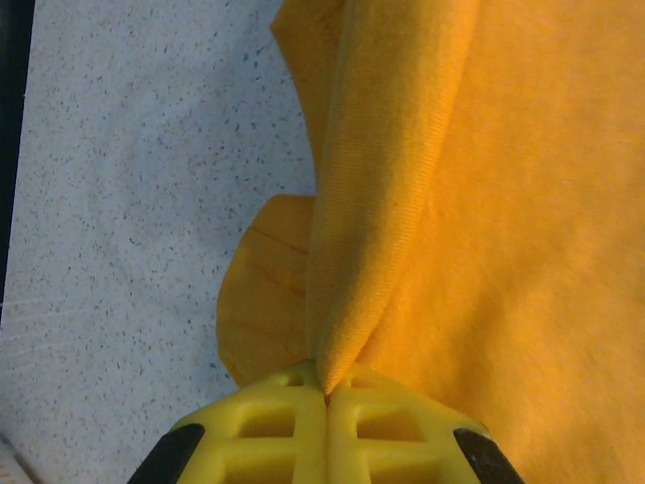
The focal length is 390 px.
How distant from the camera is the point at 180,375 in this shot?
0.763 feet

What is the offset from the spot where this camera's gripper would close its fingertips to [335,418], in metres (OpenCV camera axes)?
(0.001, -0.005, -0.028)

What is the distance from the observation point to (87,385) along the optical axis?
28.5 cm

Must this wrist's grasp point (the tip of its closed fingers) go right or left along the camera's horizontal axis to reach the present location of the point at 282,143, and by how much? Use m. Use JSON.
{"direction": "left", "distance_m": 0.021}

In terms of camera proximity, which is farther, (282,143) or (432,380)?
(282,143)

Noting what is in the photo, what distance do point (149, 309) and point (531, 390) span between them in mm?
215

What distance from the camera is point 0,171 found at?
0.36 meters

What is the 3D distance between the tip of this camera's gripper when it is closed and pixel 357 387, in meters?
0.02

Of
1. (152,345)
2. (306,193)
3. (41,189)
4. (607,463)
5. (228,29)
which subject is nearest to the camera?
(607,463)

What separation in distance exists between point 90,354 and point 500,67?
1.015 ft

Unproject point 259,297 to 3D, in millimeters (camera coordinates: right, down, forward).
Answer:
(-30, 27, 187)

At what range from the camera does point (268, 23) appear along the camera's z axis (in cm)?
20.0

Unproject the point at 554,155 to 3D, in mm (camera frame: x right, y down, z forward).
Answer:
(79, -29, 132)

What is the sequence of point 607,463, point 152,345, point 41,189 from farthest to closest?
point 41,189, point 152,345, point 607,463

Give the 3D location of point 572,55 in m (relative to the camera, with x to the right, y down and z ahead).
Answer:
(0.083, -0.061, 0.128)

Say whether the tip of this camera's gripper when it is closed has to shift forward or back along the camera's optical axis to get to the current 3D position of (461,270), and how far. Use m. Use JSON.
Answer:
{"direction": "forward", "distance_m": 0.050}

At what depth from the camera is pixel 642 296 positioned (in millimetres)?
122

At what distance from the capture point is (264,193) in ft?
0.66

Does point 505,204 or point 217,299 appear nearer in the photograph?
point 505,204

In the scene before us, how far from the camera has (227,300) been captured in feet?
0.64

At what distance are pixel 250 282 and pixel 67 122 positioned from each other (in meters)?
0.23

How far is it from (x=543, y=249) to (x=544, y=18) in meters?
0.08

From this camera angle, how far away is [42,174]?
322 millimetres

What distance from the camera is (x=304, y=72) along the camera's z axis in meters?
0.18

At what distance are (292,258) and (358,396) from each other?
4.36 inches

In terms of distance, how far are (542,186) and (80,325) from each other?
1.023 feet

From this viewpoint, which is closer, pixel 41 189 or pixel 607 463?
pixel 607 463
